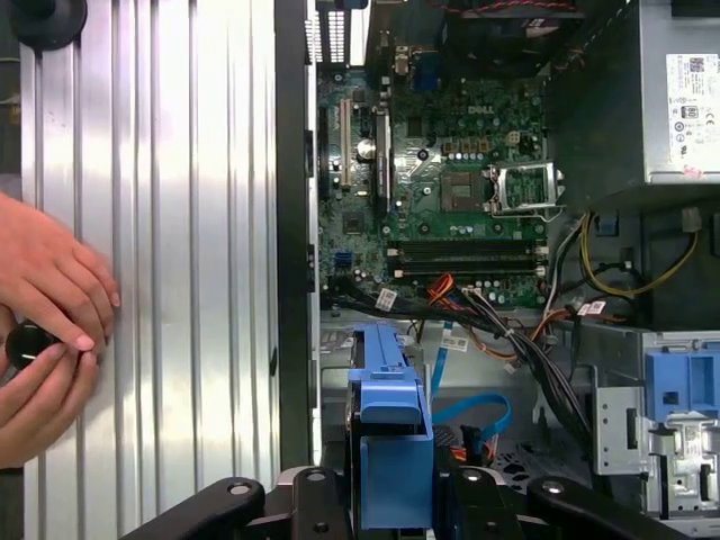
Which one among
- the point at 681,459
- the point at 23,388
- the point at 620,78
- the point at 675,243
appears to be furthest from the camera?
the point at 675,243

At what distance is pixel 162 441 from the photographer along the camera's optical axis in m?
0.456

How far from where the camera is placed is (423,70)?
1.418ft

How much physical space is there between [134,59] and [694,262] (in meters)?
0.578

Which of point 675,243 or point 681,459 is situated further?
point 675,243

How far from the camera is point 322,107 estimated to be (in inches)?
17.45

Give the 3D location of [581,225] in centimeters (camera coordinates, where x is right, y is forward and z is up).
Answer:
(22.3, 44.3, 4.9)

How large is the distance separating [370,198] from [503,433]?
0.281m

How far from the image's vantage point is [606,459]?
0.306 metres

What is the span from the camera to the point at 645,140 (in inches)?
12.39

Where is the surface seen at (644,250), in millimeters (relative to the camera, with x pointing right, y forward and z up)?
(299, 461, 26)

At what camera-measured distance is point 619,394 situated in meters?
0.307

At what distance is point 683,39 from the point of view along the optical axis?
319 millimetres

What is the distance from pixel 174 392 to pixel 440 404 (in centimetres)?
27.4

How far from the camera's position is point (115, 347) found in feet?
1.496

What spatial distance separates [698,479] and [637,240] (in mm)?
244

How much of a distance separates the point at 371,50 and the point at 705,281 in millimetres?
364

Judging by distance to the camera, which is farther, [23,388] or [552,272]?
[552,272]

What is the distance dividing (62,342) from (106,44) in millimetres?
306

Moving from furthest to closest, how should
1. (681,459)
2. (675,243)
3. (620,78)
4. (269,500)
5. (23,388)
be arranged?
1. (675,243)
2. (23,388)
3. (620,78)
4. (681,459)
5. (269,500)

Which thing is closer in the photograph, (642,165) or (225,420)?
(642,165)

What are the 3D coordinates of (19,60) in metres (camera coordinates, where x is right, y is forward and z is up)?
(-0.351, 0.459, 0.223)

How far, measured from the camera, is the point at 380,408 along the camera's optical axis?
12.4cm
